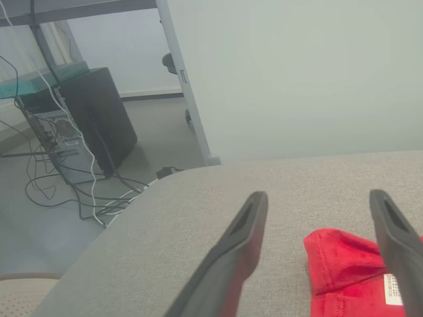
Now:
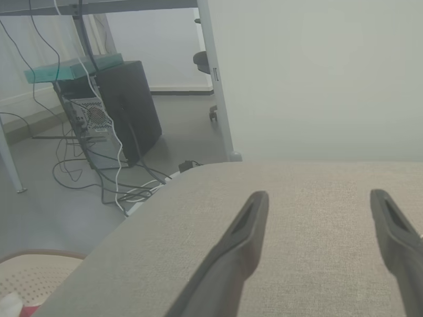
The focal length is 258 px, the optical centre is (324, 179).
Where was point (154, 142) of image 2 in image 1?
[129, 151]
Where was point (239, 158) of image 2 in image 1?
[218, 161]
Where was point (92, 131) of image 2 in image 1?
[62, 145]
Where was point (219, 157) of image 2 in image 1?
[198, 161]
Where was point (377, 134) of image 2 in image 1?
[353, 125]
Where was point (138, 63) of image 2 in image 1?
[105, 69]
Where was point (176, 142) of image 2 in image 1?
[153, 149]
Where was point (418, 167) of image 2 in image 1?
[392, 157]
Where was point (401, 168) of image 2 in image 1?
[376, 159]
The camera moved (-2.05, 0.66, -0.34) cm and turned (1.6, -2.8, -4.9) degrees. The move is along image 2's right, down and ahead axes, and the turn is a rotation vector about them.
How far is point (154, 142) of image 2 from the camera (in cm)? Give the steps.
Same point in image 1: (129, 151)
Lens distortion: too large to triangulate
Estimated depth ≈ 166.9 cm
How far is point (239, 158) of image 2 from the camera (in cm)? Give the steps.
Same point in image 1: (218, 161)
Lens distortion: small
Without the rotation = (218, 161) rotated by (-1.6, 2.8, 4.9) degrees = (234, 160)
Disparity in x = 234 - 239 = -5 px, too small to triangulate
Estimated depth ≈ 89.1 cm
